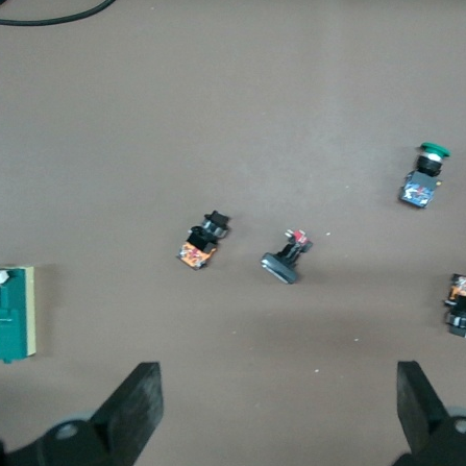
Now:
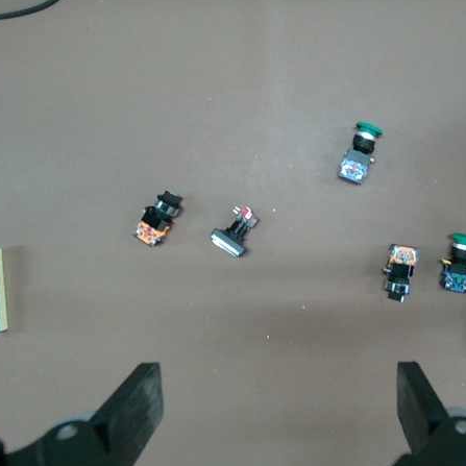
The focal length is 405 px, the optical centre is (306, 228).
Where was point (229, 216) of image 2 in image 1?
[281, 239]
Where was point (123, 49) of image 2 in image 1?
[173, 58]
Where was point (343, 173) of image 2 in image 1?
[407, 197]
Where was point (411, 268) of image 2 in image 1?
out of view
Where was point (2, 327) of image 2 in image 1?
[30, 352]
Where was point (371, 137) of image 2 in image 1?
[438, 158]
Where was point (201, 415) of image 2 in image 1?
[241, 454]
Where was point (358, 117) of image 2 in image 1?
[422, 137]
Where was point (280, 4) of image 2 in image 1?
[343, 15]
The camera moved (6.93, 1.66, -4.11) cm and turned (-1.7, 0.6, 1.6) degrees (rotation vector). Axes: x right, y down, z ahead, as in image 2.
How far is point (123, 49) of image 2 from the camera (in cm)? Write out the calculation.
Same point in image 1: (173, 58)
Lens distortion: small
With the camera's turn undone = (173, 58) rotated by (1.7, -0.6, -1.6) degrees = (162, 47)
Disparity in x = 162 - 123 = 39 px
Pixels from centre = 162 - 306 = -144 px
Depth = (focal length · move right - pixels from centre · move ahead) / disparity = (405 · 6.93 - (-144) · (-4.11)) / 39 = (2806.65 - 591.84) / 39 = 2214.81 / 39 = 56.8 cm
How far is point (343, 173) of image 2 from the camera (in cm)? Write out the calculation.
Same point in image 1: (407, 197)
Lens distortion: small
With the camera's turn undone = (407, 197) rotated by (1.7, -0.6, -1.6) degrees = (402, 182)
Disparity in x = 402 - 343 = 59 px
Pixels from centre = 402 - 306 = 96 px
Depth = (focal length · move right - pixels from centre · move ahead) / disparity = (405 · 6.93 - 96 · (-4.11)) / 59 = (2806.65 - (-394.56)) / 59 = 3201.21 / 59 = 54.3 cm
